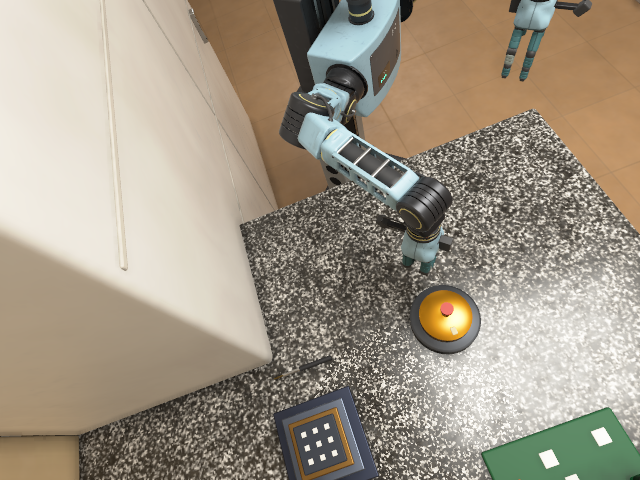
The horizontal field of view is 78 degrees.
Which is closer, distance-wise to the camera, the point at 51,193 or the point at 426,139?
the point at 51,193

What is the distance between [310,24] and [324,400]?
3.086 ft

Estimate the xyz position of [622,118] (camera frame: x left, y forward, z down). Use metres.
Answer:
(-1.533, 2.005, -0.616)

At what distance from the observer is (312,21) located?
105.3 centimetres

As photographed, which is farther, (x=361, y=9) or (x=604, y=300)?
(x=361, y=9)

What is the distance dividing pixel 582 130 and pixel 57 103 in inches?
90.82

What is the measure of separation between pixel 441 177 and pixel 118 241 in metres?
0.825

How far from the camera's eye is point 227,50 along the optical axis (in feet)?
9.492

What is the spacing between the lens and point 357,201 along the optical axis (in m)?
1.071

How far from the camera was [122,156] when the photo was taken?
56.7cm

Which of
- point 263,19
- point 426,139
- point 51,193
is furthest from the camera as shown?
point 263,19

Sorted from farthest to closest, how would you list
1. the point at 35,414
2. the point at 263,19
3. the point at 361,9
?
the point at 263,19 → the point at 361,9 → the point at 35,414

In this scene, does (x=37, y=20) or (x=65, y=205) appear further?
(x=37, y=20)

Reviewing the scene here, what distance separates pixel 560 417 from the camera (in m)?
0.769

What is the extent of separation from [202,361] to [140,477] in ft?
1.179

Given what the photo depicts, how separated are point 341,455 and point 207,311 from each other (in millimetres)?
399

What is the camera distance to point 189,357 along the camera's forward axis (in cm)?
72.5

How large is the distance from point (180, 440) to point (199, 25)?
65.38 inches

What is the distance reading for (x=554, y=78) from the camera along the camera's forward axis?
2.195 metres

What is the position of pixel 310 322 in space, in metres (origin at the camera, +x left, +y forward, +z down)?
(0.023, 0.954, 0.199)

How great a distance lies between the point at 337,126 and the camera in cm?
70.7

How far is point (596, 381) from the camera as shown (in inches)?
30.79

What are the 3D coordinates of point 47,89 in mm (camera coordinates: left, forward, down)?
(308, 447, -170)
